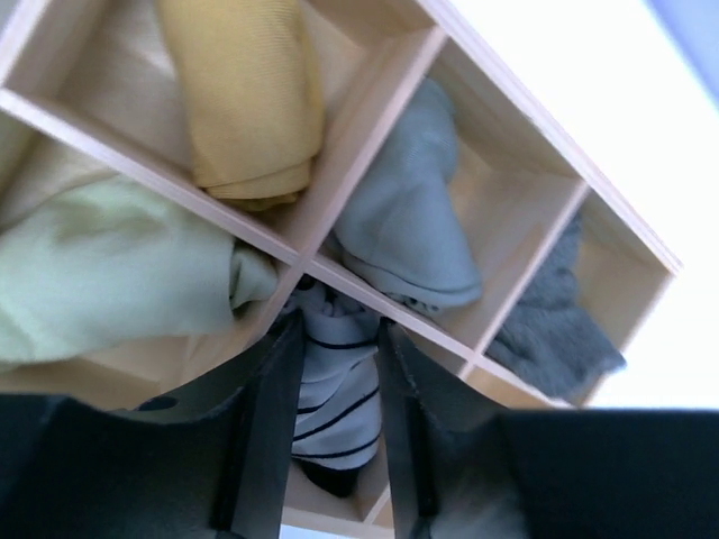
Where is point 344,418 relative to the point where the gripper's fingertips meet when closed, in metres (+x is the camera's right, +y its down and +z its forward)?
(0.001, 0.033, 0.002)

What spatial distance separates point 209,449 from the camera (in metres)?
0.062

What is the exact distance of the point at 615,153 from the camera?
0.738 ft

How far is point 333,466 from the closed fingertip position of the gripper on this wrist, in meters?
0.052

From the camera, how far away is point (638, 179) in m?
0.237

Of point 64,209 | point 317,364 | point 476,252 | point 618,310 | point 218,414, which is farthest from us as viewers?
point 618,310

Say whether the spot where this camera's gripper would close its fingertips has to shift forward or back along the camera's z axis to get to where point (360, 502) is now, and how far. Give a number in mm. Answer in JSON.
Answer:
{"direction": "forward", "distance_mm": 20}

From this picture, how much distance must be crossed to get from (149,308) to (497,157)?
0.420 ft

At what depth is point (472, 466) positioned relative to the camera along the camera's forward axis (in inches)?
1.75

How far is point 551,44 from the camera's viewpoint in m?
0.190

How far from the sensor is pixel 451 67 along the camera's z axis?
12.6cm

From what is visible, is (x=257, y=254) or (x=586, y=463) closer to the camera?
(x=586, y=463)

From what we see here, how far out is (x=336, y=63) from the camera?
0.138 metres

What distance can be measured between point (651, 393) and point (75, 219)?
35.8 centimetres

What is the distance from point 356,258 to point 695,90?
0.225m

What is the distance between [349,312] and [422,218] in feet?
0.122

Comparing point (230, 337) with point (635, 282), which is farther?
point (635, 282)

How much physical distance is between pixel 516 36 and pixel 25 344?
20.3 centimetres

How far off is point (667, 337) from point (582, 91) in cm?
19.0

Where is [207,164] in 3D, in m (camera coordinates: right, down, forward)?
(-0.039, -0.028, 0.113)

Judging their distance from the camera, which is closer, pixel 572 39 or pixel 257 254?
pixel 257 254

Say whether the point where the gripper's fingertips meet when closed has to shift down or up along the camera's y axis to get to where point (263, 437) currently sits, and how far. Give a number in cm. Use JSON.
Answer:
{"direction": "down", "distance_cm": 1.8}

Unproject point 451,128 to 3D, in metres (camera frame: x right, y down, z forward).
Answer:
(0.029, -0.045, 0.139)

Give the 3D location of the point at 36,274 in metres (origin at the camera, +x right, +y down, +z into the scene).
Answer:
(-0.079, 0.001, 0.106)

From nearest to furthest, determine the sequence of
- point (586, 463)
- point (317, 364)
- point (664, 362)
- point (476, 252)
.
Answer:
point (586, 463) < point (317, 364) < point (476, 252) < point (664, 362)

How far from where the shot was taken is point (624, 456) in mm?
31

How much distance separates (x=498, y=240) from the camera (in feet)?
0.518
